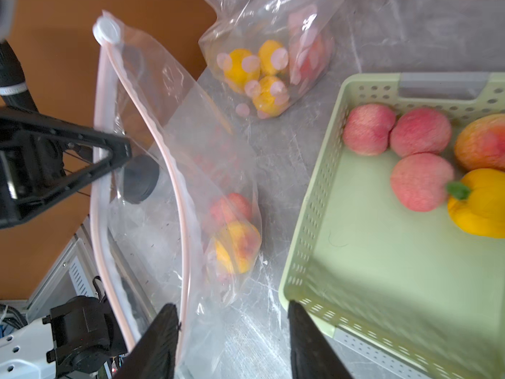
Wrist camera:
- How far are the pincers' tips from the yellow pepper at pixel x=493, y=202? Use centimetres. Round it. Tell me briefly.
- The gap is 29cm.
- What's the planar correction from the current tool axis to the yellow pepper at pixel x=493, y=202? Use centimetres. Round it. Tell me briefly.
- It's 25cm to the right and 4cm down.
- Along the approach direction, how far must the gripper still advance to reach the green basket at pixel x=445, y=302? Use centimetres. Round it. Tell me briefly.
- Approximately 12cm.
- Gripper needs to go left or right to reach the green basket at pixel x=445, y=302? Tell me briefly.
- Should be right.
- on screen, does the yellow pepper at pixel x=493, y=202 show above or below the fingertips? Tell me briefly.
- In the image, the yellow pepper at pixel x=493, y=202 is above the fingertips.
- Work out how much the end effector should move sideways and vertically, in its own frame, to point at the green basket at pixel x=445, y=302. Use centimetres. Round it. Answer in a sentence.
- It's 24cm to the right and 15cm down in the gripper's frame.
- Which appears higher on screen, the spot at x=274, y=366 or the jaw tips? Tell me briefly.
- In the image, the jaw tips appear higher than the spot at x=274, y=366.
